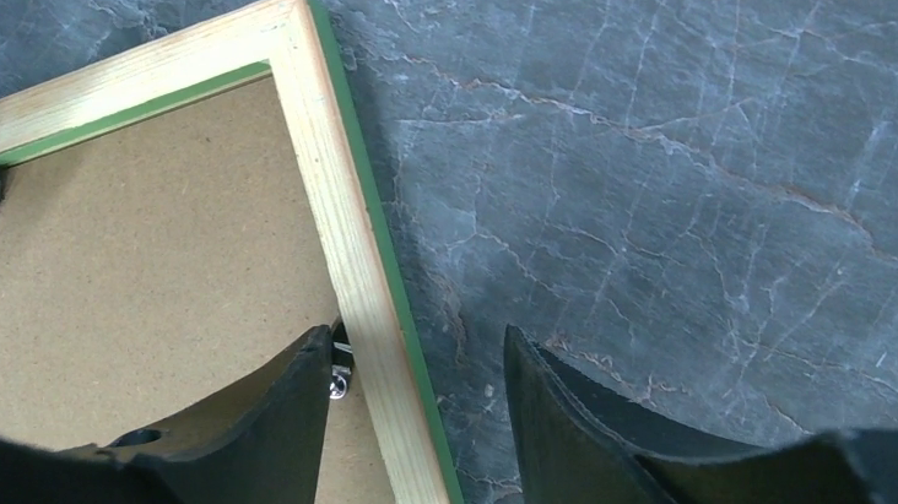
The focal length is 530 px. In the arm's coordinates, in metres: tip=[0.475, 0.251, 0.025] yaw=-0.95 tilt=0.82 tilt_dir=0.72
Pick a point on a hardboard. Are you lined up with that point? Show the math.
Hardboard: at (120, 294)
Where the gripper would land, going straight down: (419, 335)
Offset right in the image ≈ -0.094 m
Offset up in the image ≈ 0.012 m
Image right, in the arm's axes = (cos(yaw), sin(yaw)) = (cos(-0.95), sin(-0.95)) = (0.582, -0.813)
Image up, in the arm's axes = (-sin(yaw), cos(yaw)) = (0.813, 0.582)
Move = offset right × image right + offset up × image up = -0.094 × (0.582, -0.813) + 0.012 × (0.813, 0.582) = (-0.045, 0.083) m
New position = tip + move = (0.475, 0.251) + (-0.045, 0.083) = (0.430, 0.334) m
Distance to move = √((-0.045)² + 0.083²) = 0.094 m
Lined up (within 0.02 m)? 0.094 ≥ 0.02, so no
